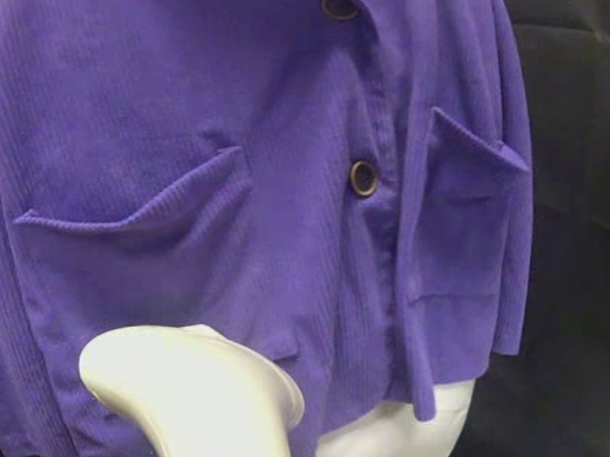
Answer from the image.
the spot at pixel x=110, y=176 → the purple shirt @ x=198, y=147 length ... 5.1 centimetres.
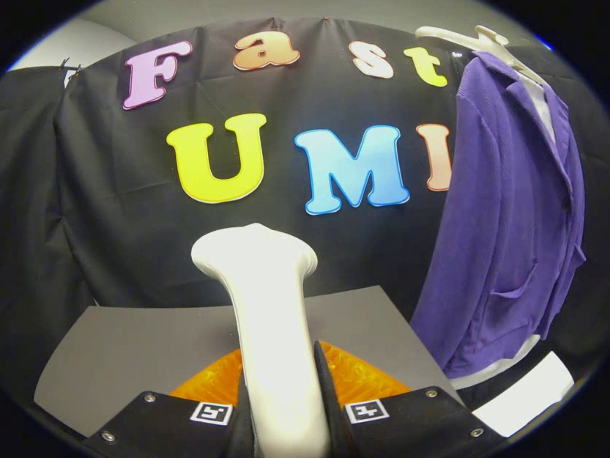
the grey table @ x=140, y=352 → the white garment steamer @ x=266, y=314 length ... 24.0 centimetres.
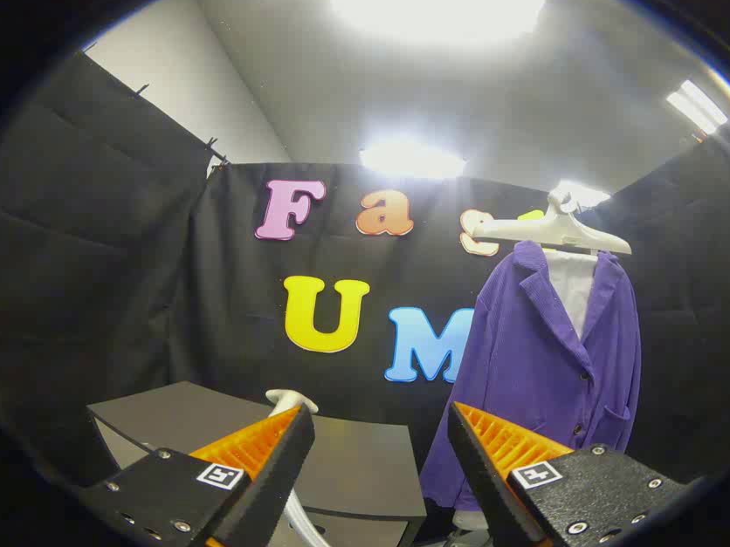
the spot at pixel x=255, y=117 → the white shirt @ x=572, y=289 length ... 263.4 centimetres.
